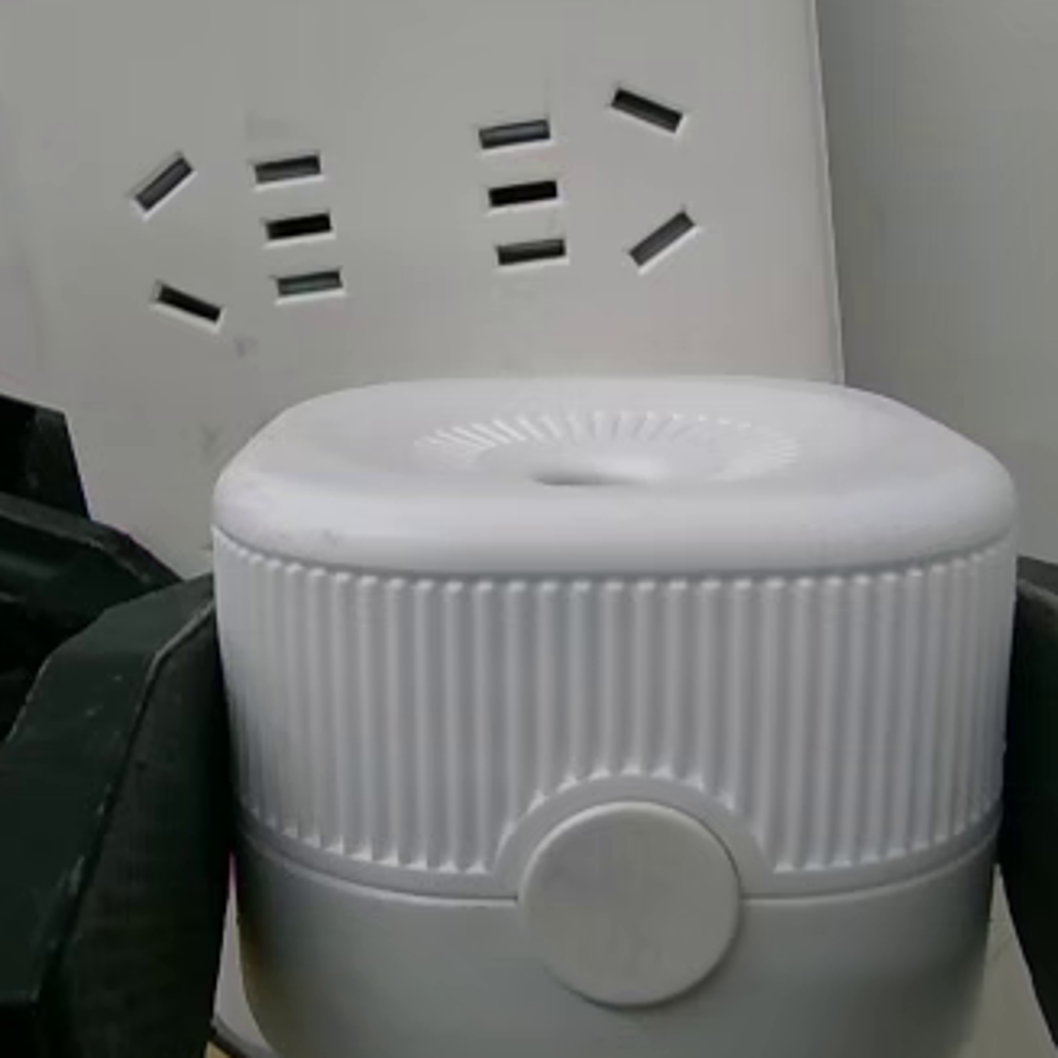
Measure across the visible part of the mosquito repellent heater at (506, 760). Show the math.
Real size ≈ 5.0 cm
Opposite edges: (234, 760), (1001, 760)
Size in the image = 1001 - 234 = 767 px
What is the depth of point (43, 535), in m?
0.133
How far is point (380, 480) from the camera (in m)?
0.078
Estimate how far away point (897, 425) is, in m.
0.091
